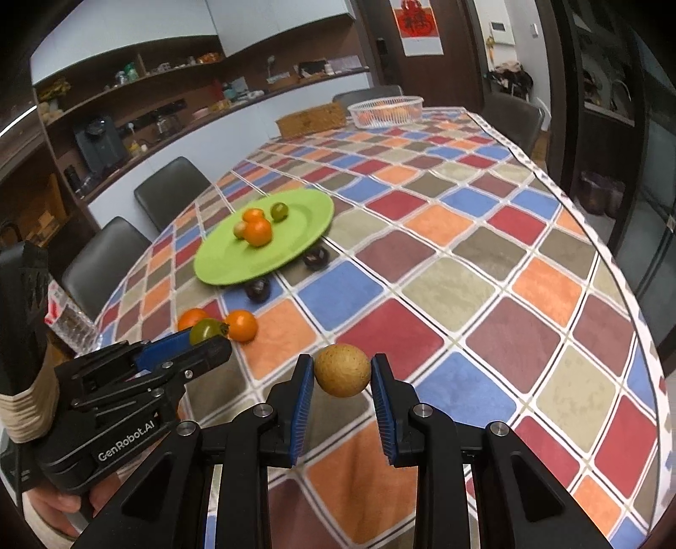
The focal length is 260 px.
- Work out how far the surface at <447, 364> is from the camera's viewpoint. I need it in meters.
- 0.173 meters
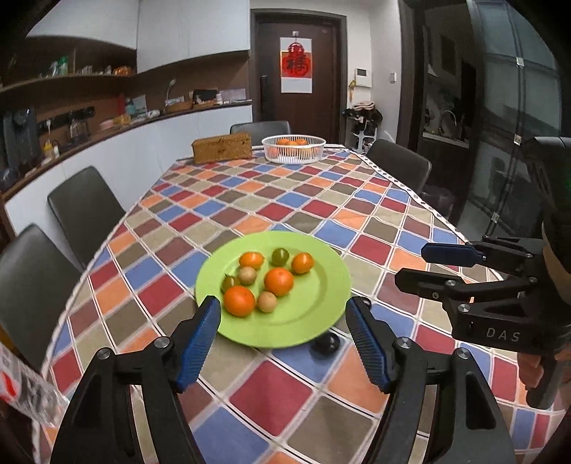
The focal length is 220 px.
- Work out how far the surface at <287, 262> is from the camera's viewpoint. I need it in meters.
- 0.343 meters
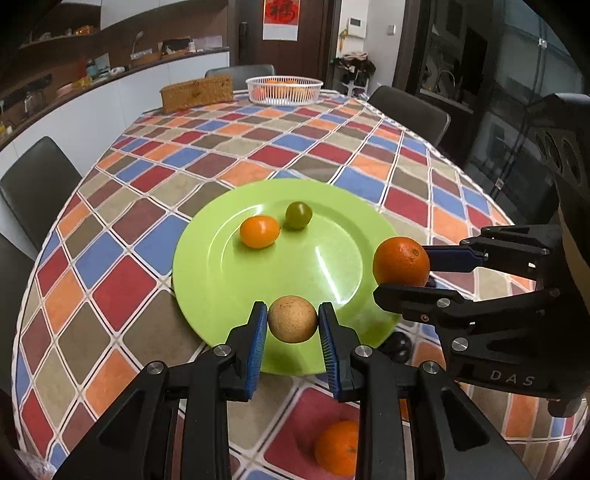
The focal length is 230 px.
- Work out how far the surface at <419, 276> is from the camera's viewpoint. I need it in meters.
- 0.116 meters
